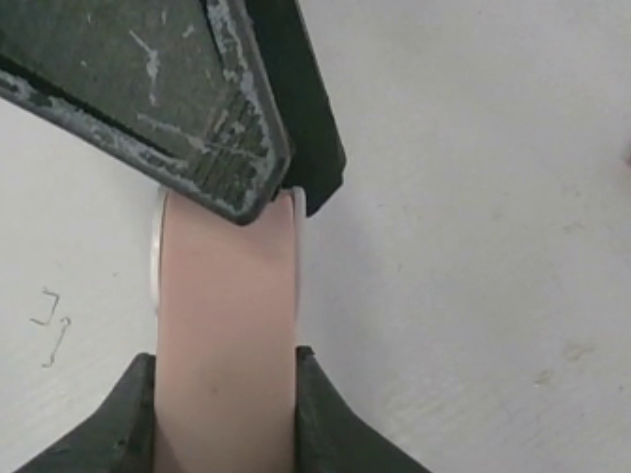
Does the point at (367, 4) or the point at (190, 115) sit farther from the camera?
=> point at (367, 4)
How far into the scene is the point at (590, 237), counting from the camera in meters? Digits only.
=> 0.254
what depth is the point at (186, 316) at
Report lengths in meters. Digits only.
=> 0.111
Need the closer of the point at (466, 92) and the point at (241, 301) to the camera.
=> point at (241, 301)
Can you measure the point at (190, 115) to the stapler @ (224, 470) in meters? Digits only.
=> 0.052
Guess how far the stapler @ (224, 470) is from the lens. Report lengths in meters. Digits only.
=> 0.106
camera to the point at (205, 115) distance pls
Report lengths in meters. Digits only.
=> 0.102
